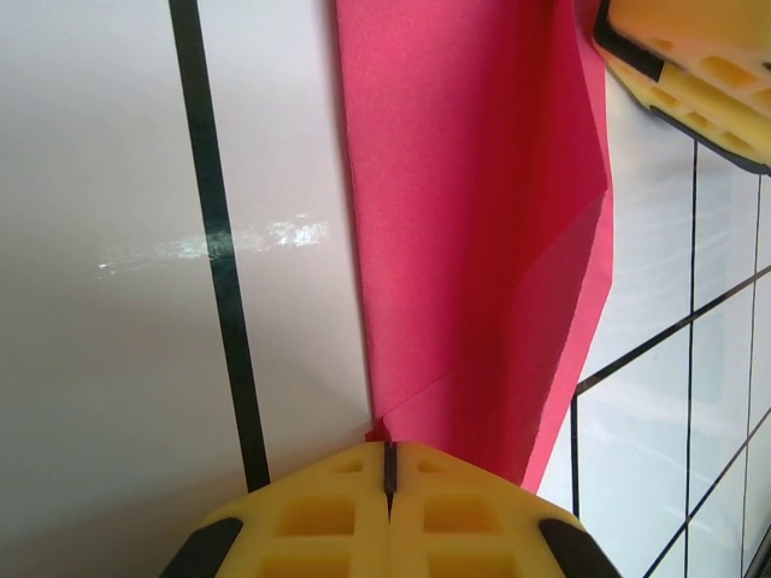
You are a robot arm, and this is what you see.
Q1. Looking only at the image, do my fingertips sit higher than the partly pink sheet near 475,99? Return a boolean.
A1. False

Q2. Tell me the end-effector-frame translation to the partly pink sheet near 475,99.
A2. 1.7 centimeters right, 6.4 centimeters up, 3.8 centimeters forward

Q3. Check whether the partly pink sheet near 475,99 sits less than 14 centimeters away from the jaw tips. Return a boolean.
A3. True

